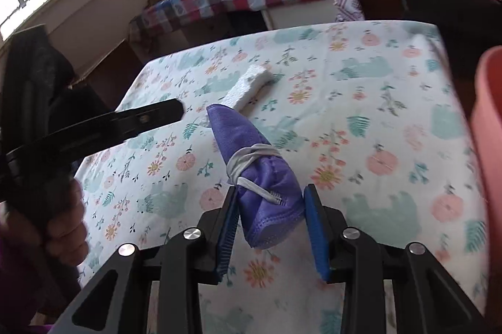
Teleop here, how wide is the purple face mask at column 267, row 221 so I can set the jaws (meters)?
0.032 m

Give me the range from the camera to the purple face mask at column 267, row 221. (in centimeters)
10.1 cm

